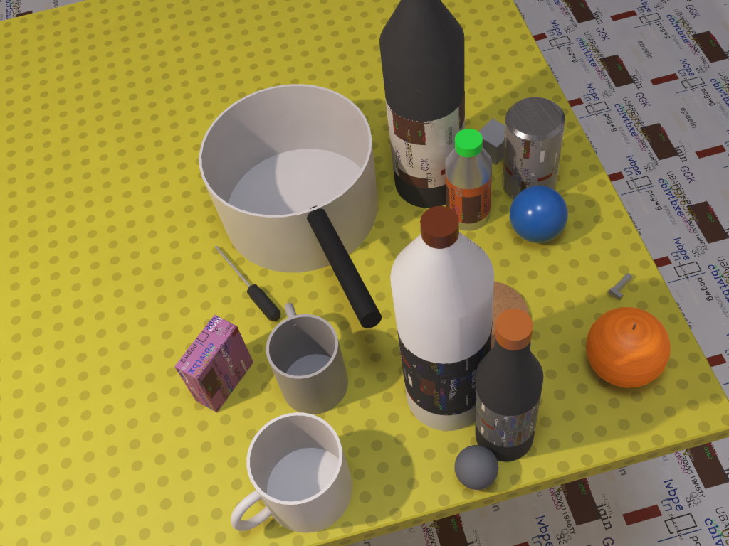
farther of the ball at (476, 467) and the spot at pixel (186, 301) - the spot at pixel (186, 301)
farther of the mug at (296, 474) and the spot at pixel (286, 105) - the spot at pixel (286, 105)
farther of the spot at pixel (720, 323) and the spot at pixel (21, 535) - the spot at pixel (720, 323)
